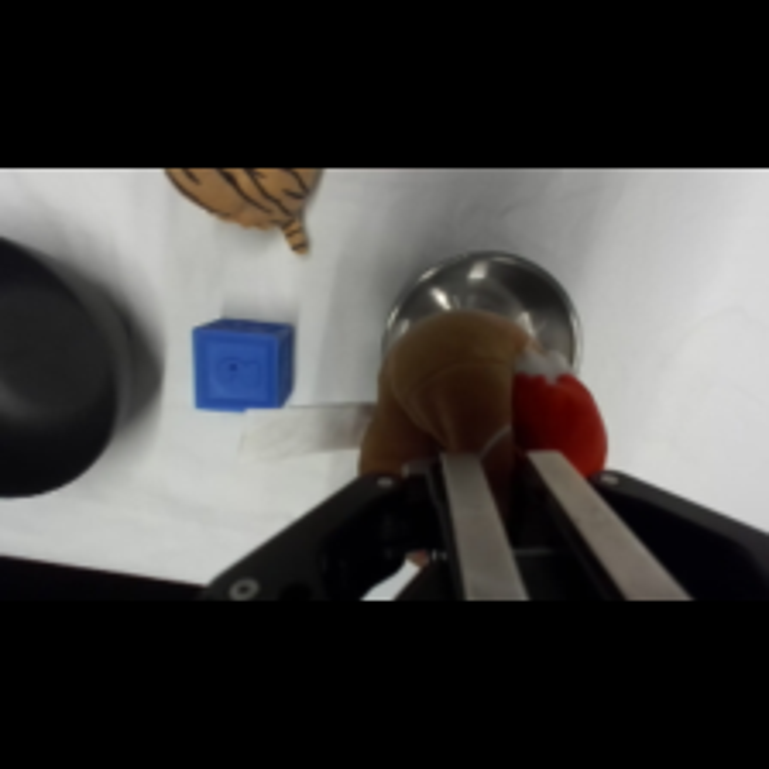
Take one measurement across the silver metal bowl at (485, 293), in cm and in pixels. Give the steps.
Physical size ≈ 12.4 cm
Opposite edges: (395, 302), (573, 312)
Size in the image = √((573 − 395)² + (312 − 302)²) = 178 px
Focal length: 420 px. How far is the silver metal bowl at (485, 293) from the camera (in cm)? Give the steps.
Distance = focal length × physical size / size in the image = 420 × 12.4 / 178 = 29.3 cm
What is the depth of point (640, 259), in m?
0.303
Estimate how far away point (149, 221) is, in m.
0.289
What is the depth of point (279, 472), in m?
0.343
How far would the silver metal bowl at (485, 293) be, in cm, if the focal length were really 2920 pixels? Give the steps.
Distance = focal length × physical size / size in the image = 2920 × 12.4 / 178 = 203.4 cm
